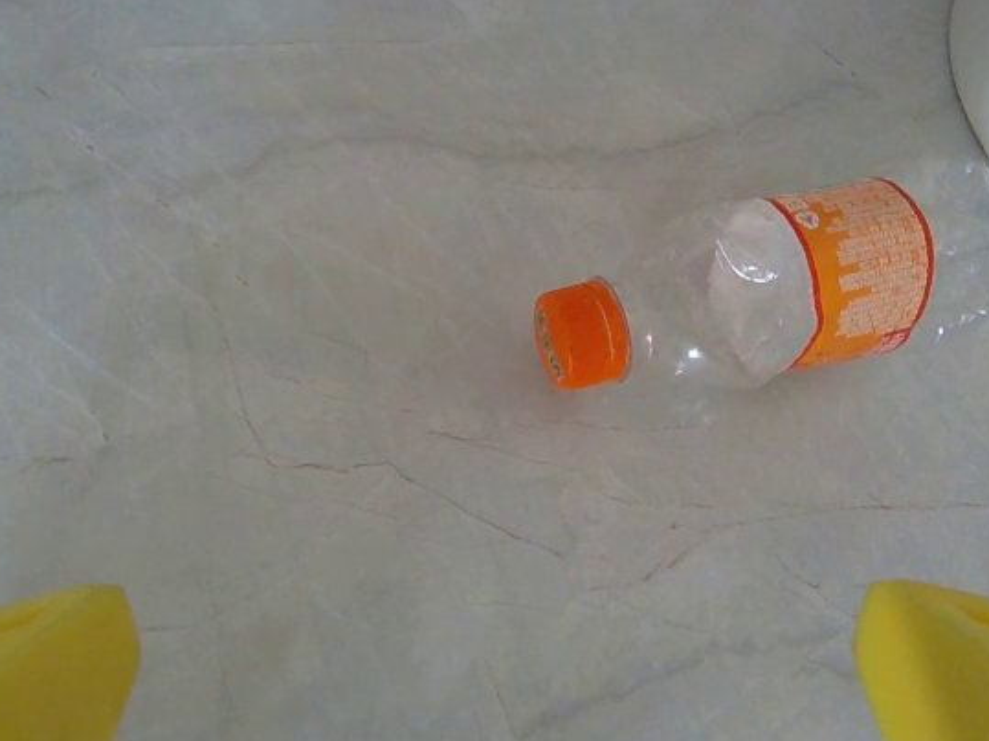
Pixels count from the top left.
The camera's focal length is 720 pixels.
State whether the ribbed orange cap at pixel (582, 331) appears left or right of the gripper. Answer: Hmm, right.
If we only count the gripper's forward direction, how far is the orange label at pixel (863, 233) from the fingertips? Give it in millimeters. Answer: 131 mm ahead.
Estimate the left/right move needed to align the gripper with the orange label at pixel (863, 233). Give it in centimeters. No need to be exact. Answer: About 11 cm to the right, I think.
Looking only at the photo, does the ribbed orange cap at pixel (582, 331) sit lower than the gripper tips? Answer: No.
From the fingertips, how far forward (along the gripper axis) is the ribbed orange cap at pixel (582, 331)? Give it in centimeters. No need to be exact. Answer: About 12 cm along the axis.
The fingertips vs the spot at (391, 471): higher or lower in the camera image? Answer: In the camera image, the fingertips appear lower than the spot at (391, 471).
